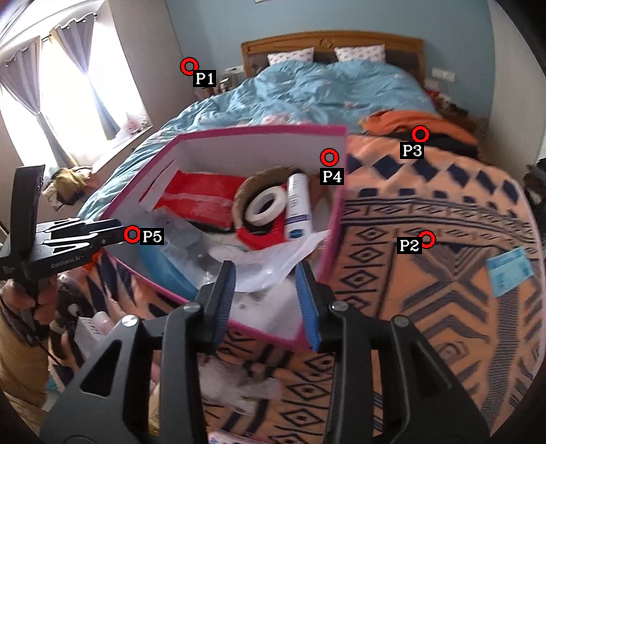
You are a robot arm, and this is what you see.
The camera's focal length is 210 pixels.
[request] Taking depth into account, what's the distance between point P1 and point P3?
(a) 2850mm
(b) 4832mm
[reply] a
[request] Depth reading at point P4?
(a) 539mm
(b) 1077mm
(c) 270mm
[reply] c
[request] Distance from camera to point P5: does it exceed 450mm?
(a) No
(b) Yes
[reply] a
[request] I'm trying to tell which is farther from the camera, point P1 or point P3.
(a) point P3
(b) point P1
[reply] b
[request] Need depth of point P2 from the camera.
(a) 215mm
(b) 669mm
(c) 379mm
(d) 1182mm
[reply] a
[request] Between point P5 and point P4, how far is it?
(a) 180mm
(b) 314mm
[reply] b
